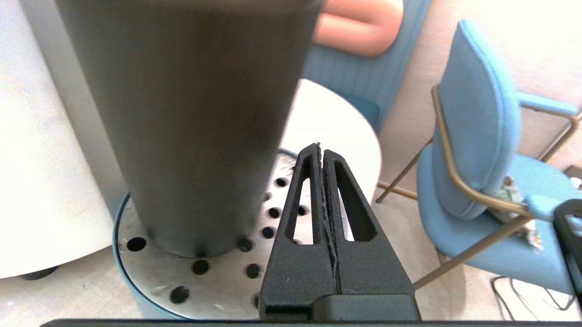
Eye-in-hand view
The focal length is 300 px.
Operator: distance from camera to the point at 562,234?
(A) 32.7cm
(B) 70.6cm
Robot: (A) 32.7cm
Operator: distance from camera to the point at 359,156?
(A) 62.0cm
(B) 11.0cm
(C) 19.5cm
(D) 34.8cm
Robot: (D) 34.8cm
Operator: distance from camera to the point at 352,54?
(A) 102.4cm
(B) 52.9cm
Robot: (A) 102.4cm
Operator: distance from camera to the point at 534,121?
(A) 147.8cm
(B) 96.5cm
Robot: (B) 96.5cm
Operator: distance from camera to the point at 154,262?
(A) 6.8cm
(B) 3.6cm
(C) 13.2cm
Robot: (C) 13.2cm
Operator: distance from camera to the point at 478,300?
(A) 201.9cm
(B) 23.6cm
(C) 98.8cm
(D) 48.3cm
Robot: (C) 98.8cm
